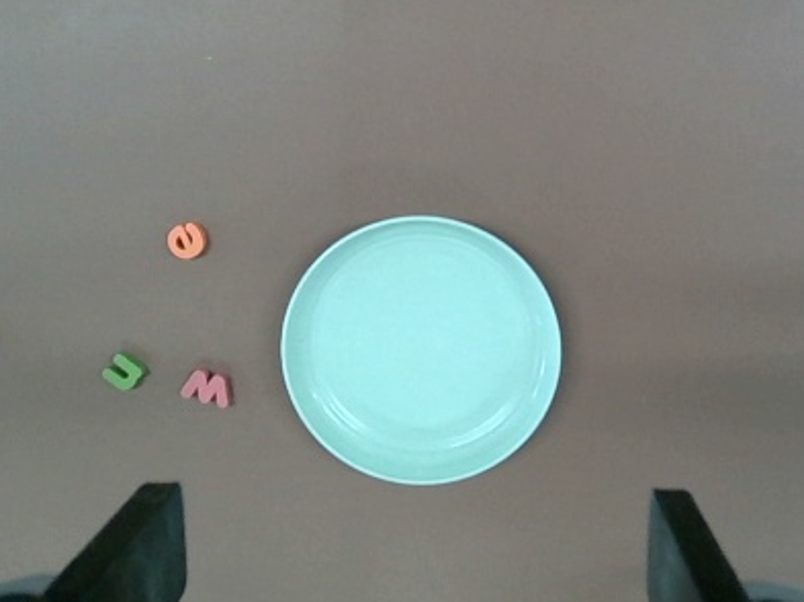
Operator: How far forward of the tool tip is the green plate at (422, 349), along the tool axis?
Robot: About 413 millimetres, forward only.
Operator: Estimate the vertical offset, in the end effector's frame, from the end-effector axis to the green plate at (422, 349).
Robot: Move 85 millimetres down.
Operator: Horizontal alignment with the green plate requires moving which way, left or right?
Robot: Confirmed: left.
